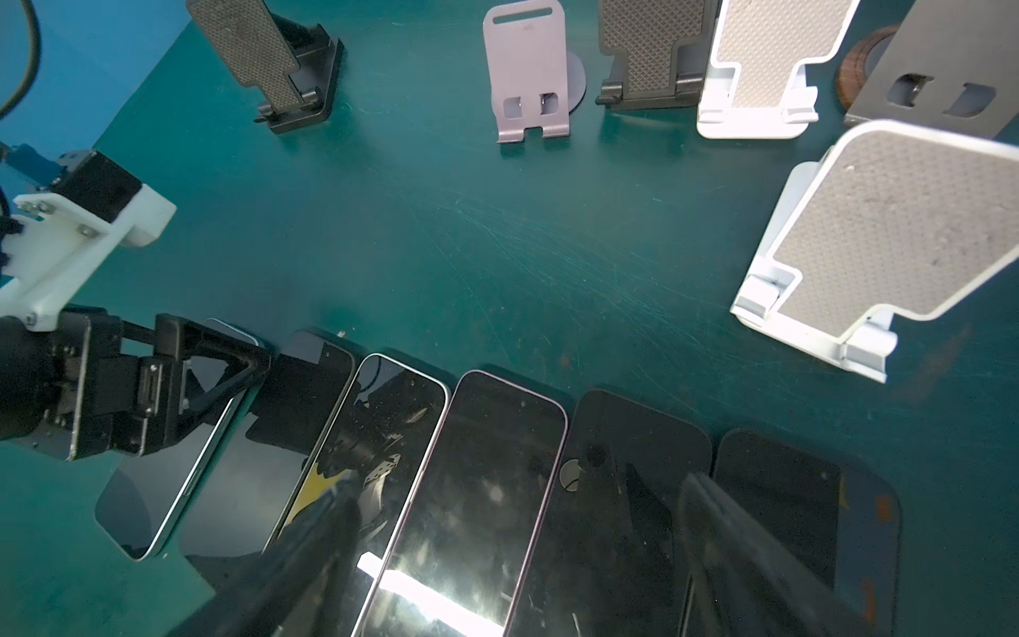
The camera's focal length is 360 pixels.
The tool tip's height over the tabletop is 11.7 centimetres.
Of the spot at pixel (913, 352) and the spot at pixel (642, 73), the spot at pixel (642, 73) is higher.
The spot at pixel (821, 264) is 4.9 centimetres above the tabletop.
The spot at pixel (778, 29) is 5.5 centimetres above the tabletop.
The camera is 22.0 centimetres above the tabletop.
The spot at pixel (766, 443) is 0.0 centimetres above the tabletop.
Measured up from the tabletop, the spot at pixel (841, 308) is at 3.2 centimetres.
